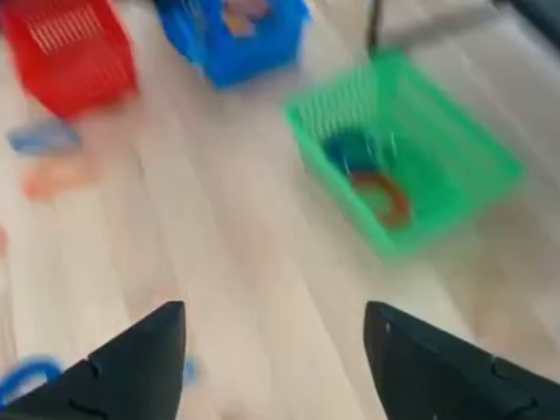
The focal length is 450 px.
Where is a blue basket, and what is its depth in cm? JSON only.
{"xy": [230, 57], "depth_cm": 41.6}
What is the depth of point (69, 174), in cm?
43.3
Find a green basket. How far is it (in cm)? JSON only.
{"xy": [453, 170], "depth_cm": 36.3}
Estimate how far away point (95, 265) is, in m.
0.384
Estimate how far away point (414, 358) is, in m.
0.082
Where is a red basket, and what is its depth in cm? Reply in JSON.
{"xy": [65, 35], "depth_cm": 51.4}
